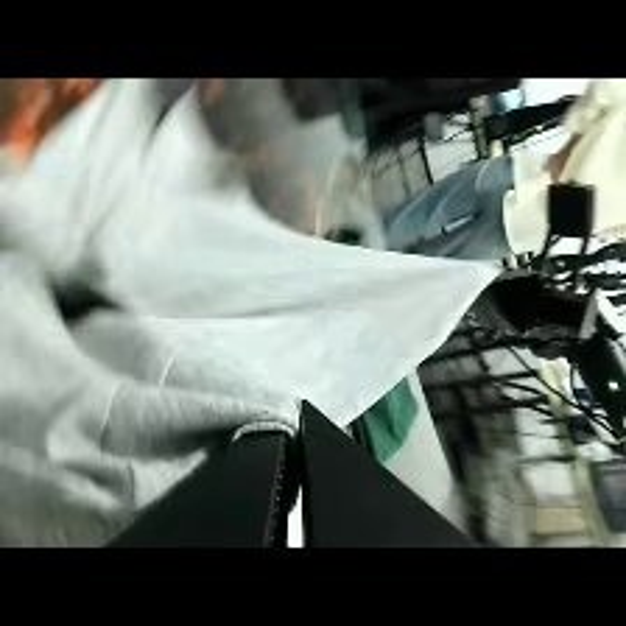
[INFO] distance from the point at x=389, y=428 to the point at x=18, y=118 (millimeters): 702
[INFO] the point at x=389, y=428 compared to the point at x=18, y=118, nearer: point at x=18, y=118
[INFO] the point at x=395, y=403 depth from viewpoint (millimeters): 1001
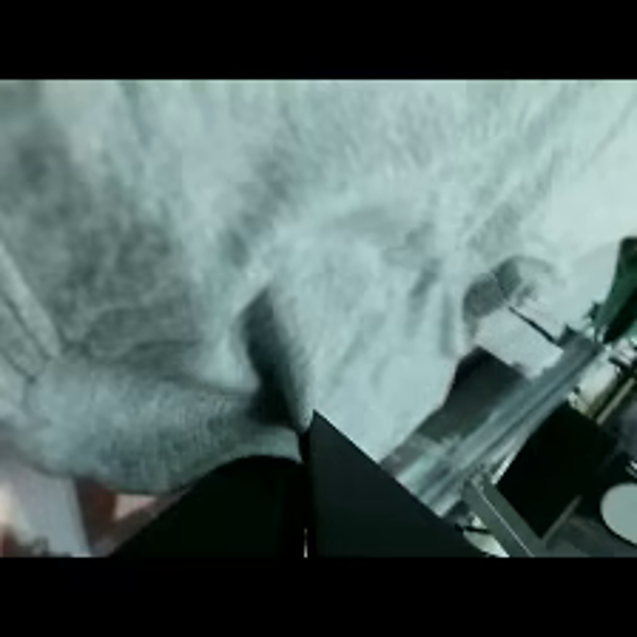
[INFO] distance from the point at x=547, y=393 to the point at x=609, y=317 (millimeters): 144
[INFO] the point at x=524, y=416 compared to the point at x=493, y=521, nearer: point at x=493, y=521
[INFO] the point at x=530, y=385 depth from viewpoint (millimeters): 640
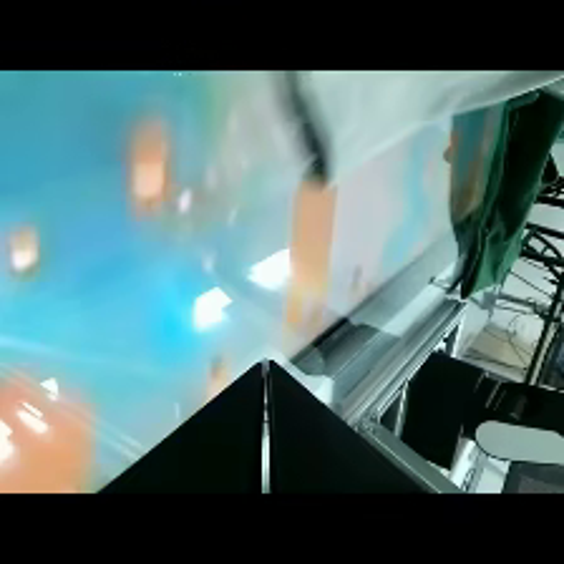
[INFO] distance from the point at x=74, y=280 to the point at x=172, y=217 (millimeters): 61
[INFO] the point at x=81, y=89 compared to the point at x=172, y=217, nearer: point at x=81, y=89
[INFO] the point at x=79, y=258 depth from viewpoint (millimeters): 258
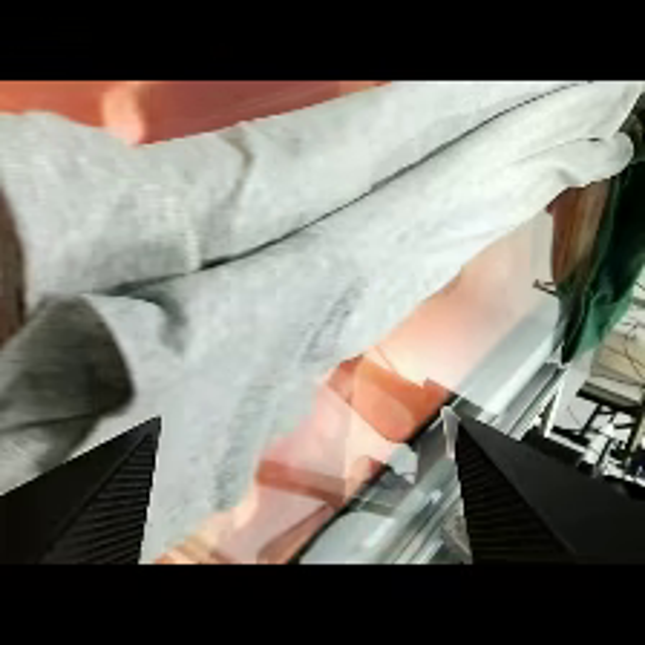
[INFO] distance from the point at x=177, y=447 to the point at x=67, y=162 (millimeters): 140
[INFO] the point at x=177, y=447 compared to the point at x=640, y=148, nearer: point at x=177, y=447
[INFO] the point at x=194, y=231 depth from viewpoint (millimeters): 264
